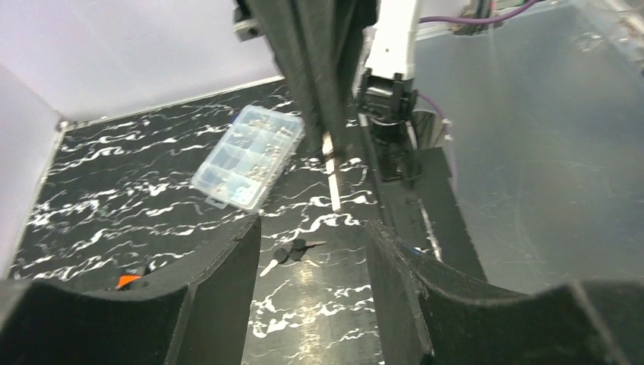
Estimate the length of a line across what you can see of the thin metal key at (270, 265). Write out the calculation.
True size ≈ 5.8 cm
Edge pixels: (260, 276), (286, 250)
Size in the image = sqrt((286 - 260)^2 + (276 - 250)^2) = 37 px
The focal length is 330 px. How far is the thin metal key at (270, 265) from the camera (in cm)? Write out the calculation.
Distance = focal length * true size / size in the image = 330 * 5.8 / 37 = 51.7 cm
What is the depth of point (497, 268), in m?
0.458
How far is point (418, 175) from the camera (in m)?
0.558
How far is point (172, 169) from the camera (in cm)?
67.2
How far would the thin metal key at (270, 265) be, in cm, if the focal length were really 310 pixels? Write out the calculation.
Distance = focal length * true size / size in the image = 310 * 5.8 / 37 = 48.6 cm
